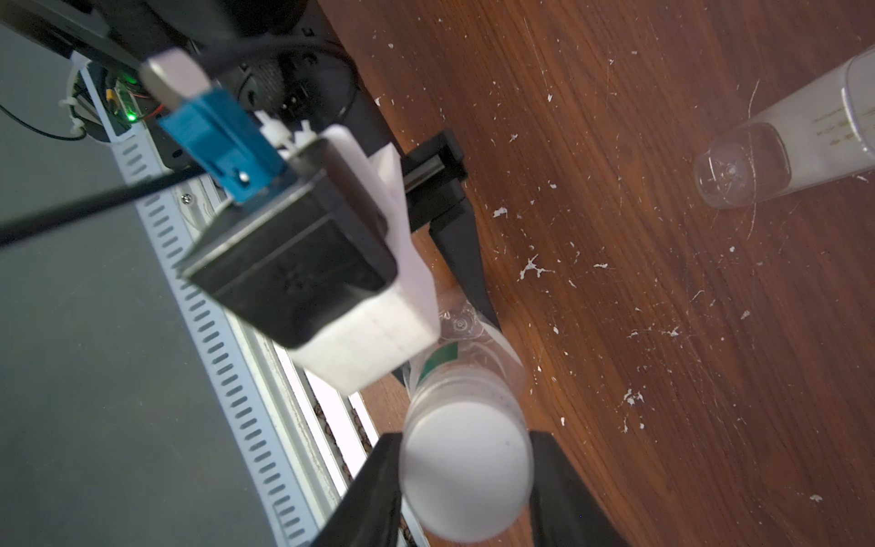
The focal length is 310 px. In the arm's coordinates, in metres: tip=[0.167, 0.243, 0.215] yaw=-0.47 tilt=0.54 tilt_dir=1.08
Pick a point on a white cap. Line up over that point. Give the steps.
White cap: at (466, 445)
Spot straight below the gripper: (454, 449)
Offset right in the picture ~ 0.003 m
Offset up in the picture ~ 0.007 m
Picture right, in the arm's axes = (cos(yaw), sin(yaw)) = (cos(-0.47), sin(-0.47)) = (0.892, -0.453)
Picture up, in the arm's axes = (-sin(yaw), cos(yaw)) = (0.453, 0.892)
Move = offset right * picture right + offset up * picture up = 0.003 * (0.892, -0.453) + 0.007 * (0.453, 0.892) = (0.006, 0.005) m
New position = tip + move = (0.167, 0.243) + (0.006, 0.005) = (0.173, 0.248) m
Distance to move = sqrt(0.006**2 + 0.005**2) = 0.008 m
Lined up before the move (within 0.02 m)? 0.008 < 0.02, so yes
